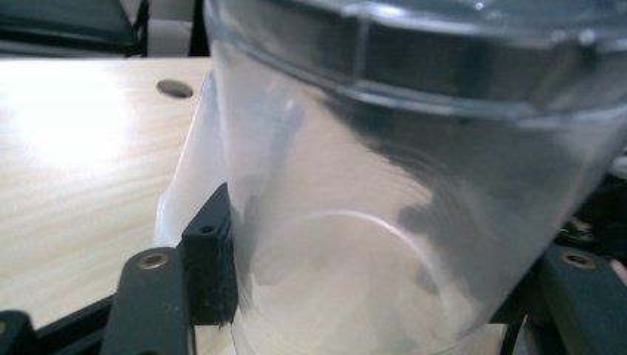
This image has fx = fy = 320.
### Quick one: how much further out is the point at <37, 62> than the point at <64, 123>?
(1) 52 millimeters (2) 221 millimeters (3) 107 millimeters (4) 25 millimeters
1

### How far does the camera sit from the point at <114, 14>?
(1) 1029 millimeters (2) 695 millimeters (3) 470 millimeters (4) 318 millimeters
1

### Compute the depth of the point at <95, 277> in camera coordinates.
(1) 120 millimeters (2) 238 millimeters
2

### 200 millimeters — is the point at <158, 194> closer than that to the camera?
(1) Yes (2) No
2

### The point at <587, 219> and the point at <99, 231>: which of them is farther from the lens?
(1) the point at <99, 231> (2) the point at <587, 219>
1

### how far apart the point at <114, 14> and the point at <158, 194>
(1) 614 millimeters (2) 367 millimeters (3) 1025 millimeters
3

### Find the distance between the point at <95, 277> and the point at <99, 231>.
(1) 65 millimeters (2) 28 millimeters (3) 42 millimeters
3

